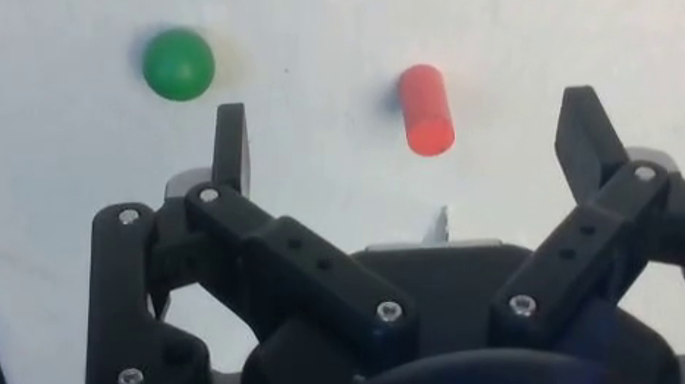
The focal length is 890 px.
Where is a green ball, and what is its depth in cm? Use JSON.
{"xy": [179, 63], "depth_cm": 53.2}
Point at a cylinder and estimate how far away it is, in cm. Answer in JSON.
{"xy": [424, 110], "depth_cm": 53.9}
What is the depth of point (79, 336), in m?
0.776
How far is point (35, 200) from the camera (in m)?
0.667
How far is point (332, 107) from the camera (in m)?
0.600
